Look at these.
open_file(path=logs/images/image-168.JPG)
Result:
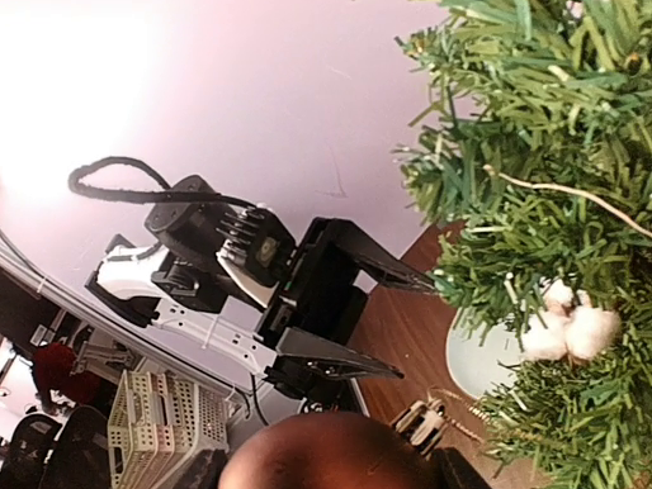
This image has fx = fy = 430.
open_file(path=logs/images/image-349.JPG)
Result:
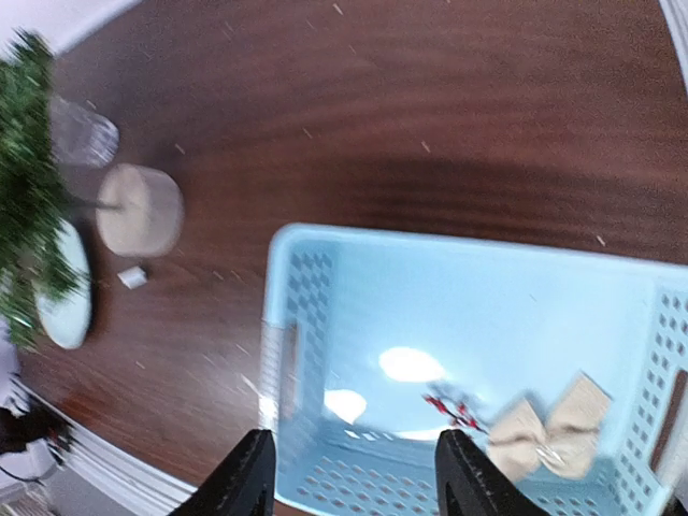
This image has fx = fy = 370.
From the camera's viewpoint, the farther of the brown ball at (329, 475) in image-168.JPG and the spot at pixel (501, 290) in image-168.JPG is the spot at pixel (501, 290) in image-168.JPG.
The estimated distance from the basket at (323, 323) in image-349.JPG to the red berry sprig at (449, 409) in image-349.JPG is 13 centimeters.
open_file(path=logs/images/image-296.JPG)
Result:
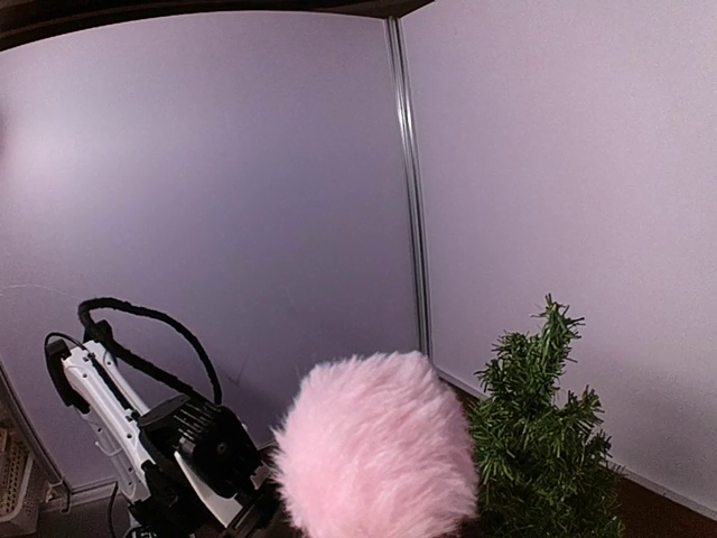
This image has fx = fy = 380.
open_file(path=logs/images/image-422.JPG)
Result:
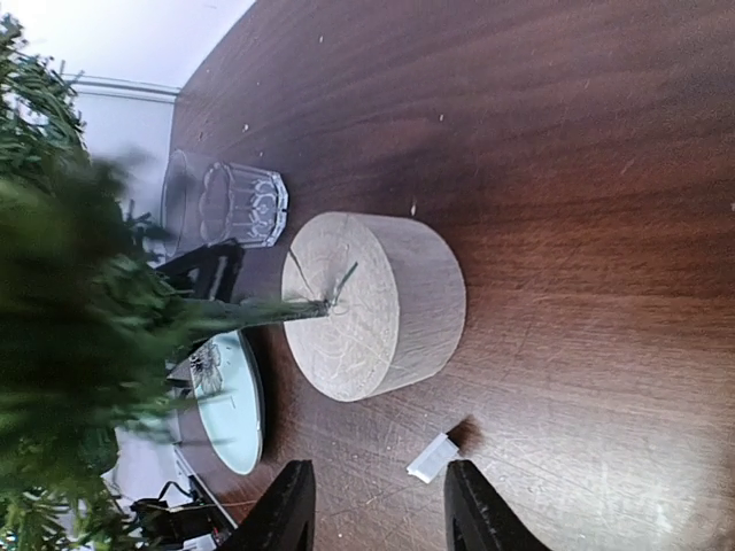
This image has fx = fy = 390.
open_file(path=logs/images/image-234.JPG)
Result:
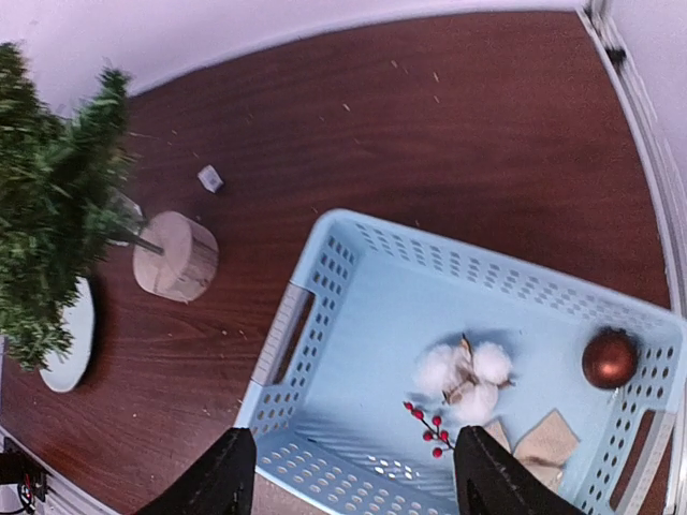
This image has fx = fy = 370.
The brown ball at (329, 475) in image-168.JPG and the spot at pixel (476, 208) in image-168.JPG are 8 centimeters apart.
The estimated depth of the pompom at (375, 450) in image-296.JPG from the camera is 6 centimeters.
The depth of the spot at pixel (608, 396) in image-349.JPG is 23 centimeters.
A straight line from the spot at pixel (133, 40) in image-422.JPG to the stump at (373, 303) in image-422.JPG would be 61 centimeters long.
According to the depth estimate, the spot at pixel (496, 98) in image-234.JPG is 35 centimeters from the camera.
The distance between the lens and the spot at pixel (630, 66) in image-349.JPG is 22 centimeters.
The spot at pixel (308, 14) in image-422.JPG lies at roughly 29 centimeters from the camera.
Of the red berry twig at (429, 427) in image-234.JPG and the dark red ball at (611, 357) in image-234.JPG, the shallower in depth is the dark red ball.
